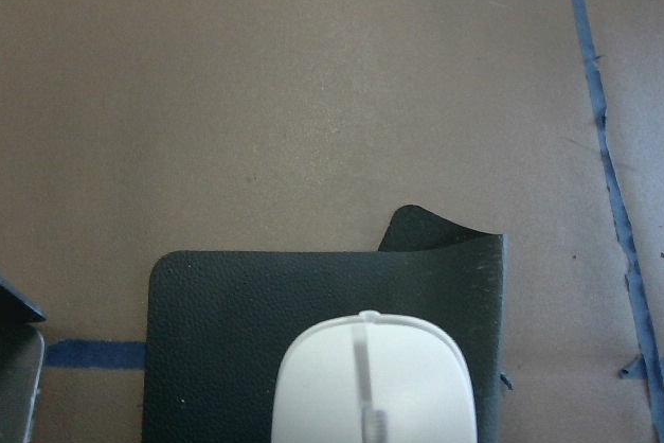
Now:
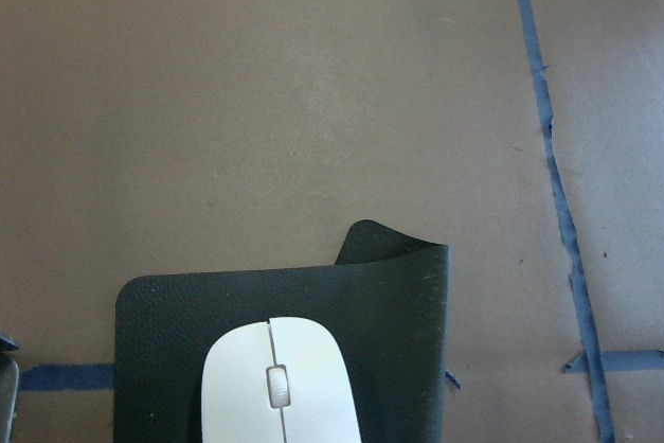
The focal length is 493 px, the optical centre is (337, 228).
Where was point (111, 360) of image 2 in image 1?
[143, 338]
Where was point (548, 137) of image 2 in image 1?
[601, 129]
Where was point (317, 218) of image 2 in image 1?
[360, 201]
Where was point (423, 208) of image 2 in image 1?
[471, 195]
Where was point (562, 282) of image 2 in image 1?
[618, 281]
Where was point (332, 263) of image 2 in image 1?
[375, 249]
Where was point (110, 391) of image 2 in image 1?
[141, 371]
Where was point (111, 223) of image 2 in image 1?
[146, 194]
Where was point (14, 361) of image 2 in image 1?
[39, 334]
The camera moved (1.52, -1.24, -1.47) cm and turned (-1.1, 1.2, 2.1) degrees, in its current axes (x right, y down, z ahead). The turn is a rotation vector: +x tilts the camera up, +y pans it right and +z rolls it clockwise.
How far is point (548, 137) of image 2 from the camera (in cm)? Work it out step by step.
Match in image 1: (601, 129)
Lens distortion: small
Corrected for the turn = (601, 129) rotated by (1.1, -1.2, -2.1) degrees = (585, 111)
Disparity in x = 585 - 548 = 37 px
Pixels from centre = 585 - 337 = 248 px
Depth = (focal length × move right - pixels from centre × move ahead) / disparity = (493 × 1.52 - 248 × (-1.47)) / 37 = (749.36 - (-364.56)) / 37 = 1113.92 / 37 = 30.1 cm
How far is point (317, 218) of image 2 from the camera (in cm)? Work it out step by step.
Match in image 1: (360, 201)
Lens distortion: small
Corrected for the turn = (360, 201) rotated by (1.1, -1.2, -2.1) degrees = (349, 191)
Disparity in x = 349 - 317 = 32 px
Pixels from centre = 349 - 337 = 12 px
Depth = (focal length × move right - pixels from centre × move ahead) / disparity = (493 × 1.52 - 12 × (-1.47)) / 32 = (749.36 - (-17.64)) / 32 = 767 / 32 = 24.0 cm
